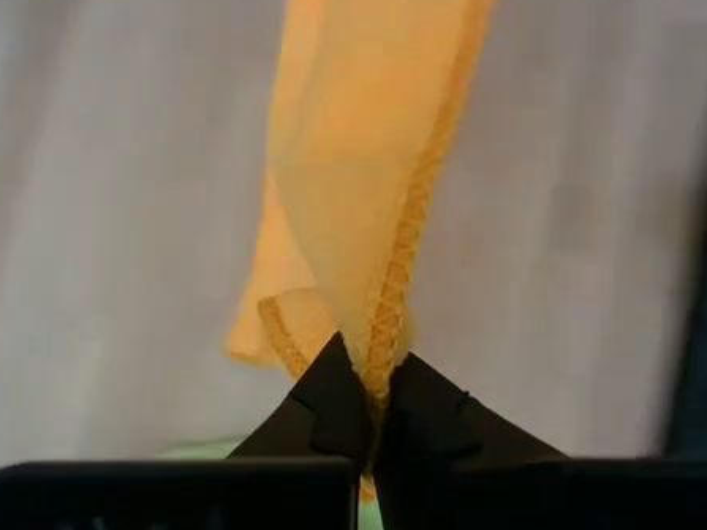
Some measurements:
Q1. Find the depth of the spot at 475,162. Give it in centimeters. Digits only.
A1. 36.6

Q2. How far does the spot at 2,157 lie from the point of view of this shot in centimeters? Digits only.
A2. 36.4

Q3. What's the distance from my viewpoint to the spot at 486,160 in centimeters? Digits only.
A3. 36.6

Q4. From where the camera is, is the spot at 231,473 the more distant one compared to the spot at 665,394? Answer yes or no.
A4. No.

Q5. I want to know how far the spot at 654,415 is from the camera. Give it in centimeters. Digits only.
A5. 35.1

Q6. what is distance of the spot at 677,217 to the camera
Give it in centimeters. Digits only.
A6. 36.4

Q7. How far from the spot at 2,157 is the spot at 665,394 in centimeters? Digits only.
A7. 49.9

